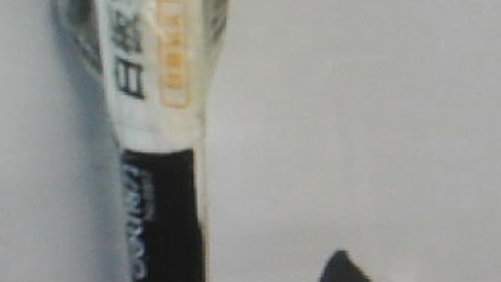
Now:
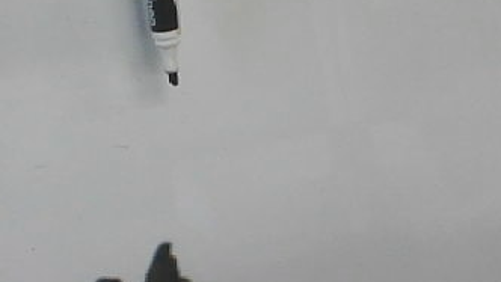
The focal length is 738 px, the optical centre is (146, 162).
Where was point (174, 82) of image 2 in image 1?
out of view
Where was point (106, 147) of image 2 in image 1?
out of view
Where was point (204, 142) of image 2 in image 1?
out of view
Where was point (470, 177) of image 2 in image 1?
out of view
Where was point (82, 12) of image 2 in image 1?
out of view
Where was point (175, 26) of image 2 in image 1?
out of view
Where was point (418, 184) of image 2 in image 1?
out of view
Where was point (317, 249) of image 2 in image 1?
out of view
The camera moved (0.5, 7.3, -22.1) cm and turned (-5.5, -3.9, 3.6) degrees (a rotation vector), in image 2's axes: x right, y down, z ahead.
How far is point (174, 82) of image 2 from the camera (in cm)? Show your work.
Match in image 1: out of view, so can't triangulate
Depth ~ 37.2 cm
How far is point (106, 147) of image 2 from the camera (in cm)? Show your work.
Match in image 1: out of view, so can't triangulate
Depth ~ 41.0 cm
